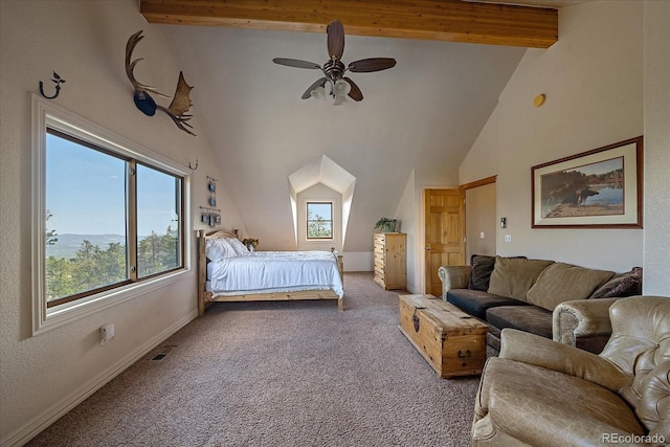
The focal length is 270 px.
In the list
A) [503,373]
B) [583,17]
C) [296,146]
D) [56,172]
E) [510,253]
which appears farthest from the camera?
[296,146]

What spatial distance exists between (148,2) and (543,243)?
4834mm

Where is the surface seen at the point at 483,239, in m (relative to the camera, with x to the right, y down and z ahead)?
(3.02, 0.32, 5.59)

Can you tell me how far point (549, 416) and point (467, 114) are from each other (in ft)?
13.5

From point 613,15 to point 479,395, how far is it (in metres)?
3.40

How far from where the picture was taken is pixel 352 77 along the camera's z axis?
12.1 feet

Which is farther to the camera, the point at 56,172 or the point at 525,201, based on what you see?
the point at 525,201

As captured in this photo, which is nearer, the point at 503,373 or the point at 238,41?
the point at 503,373

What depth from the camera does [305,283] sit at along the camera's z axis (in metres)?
3.97

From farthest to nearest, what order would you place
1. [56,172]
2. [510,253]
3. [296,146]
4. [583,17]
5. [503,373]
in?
[296,146], [510,253], [583,17], [56,172], [503,373]

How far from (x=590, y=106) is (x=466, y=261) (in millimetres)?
3259

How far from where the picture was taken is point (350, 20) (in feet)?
8.95

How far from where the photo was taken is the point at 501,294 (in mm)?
3033

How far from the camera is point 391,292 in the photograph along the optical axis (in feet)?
16.7

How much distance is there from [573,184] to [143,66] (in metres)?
4.48

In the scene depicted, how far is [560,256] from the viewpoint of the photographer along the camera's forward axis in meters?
2.94

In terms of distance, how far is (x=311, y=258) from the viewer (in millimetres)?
4434

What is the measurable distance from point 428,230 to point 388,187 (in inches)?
47.4

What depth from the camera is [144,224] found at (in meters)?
2.83

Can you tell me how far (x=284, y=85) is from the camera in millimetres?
3723

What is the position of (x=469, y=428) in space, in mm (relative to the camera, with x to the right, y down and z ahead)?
(819, 1249, 1668)

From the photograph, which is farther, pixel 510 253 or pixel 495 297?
pixel 510 253

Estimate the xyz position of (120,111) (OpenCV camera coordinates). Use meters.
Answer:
(-1.84, -0.96, 2.35)
